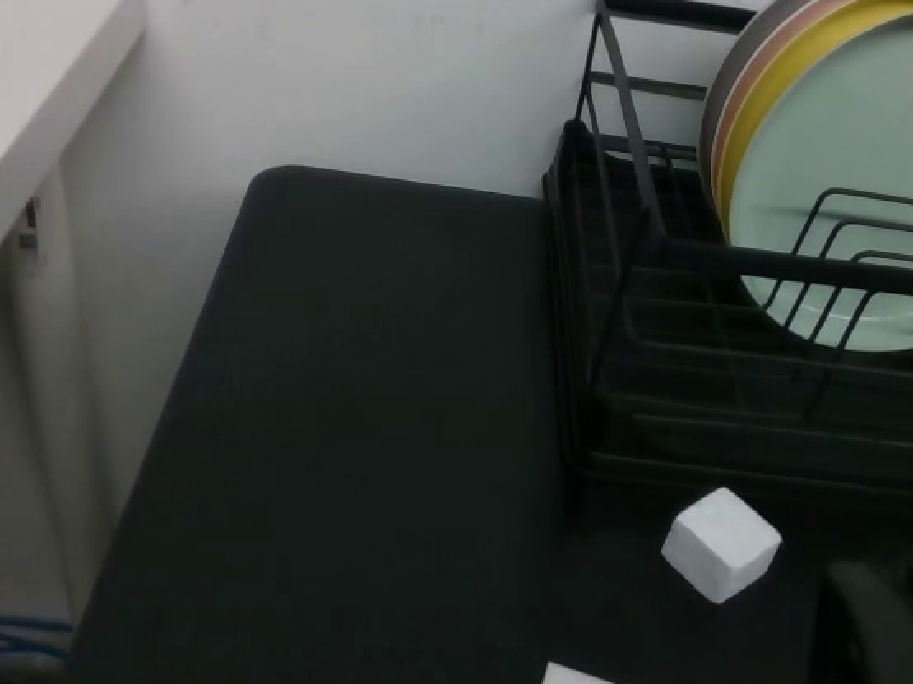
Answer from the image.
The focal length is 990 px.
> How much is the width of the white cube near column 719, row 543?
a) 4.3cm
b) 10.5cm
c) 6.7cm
a
